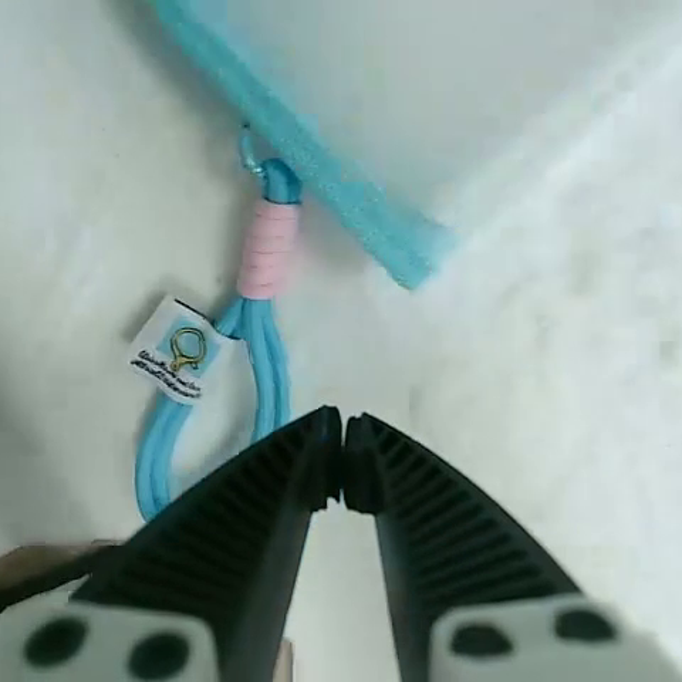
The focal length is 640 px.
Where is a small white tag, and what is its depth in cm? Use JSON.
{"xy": [172, 351], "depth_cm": 21.0}
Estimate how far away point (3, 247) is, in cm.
20.6
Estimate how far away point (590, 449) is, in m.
0.210
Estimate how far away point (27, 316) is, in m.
0.213
